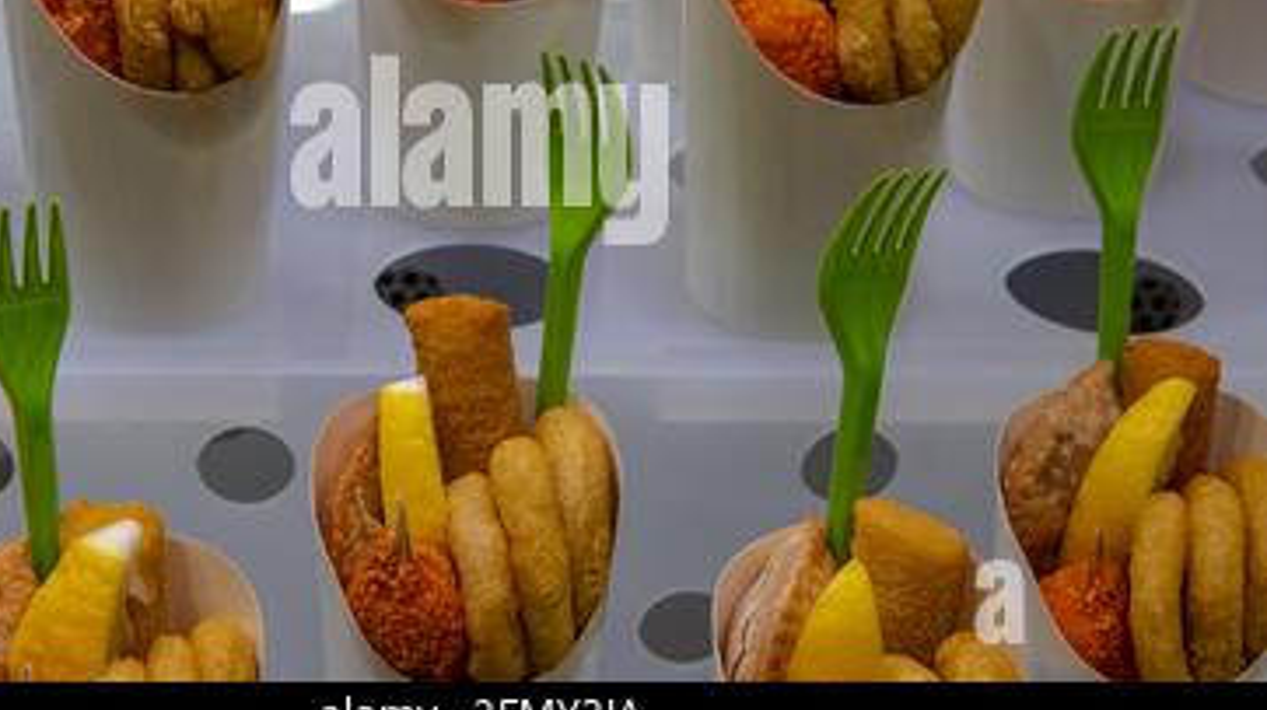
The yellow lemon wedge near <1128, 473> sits 1068 millimetres from the camera.
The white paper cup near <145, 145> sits 1186 millimetres from the camera.
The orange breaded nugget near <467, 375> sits 1084 millimetres from the camera.
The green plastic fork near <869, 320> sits 1050 millimetres from the camera.
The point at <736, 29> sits 1178 millimetres from the camera.
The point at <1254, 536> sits 1057 millimetres from the camera.
